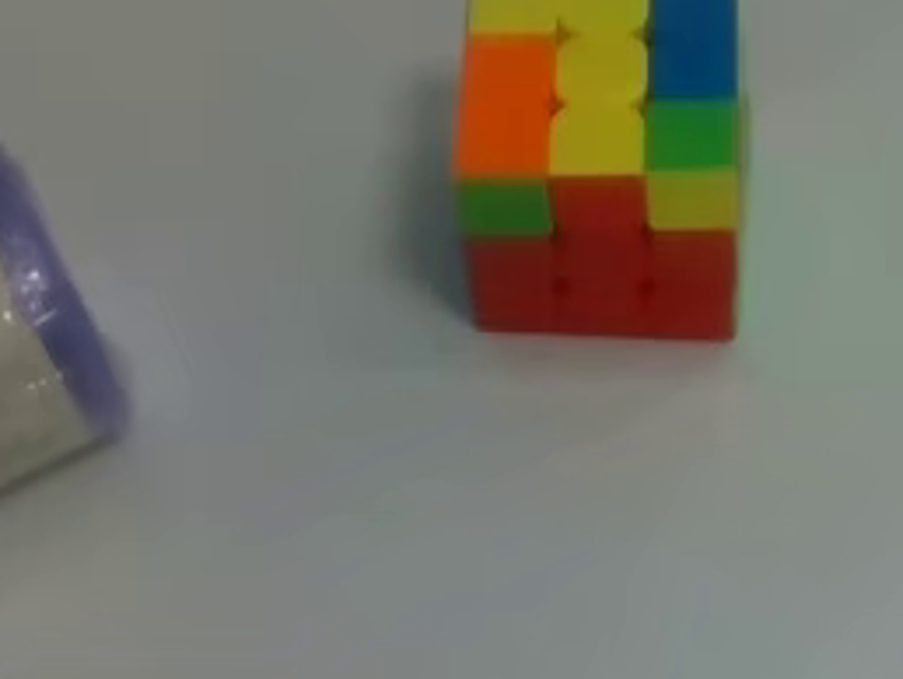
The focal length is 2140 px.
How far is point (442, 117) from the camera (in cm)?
49.1
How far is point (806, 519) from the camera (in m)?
0.431
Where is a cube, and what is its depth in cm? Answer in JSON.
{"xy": [607, 113], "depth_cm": 42.1}
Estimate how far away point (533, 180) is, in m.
0.414
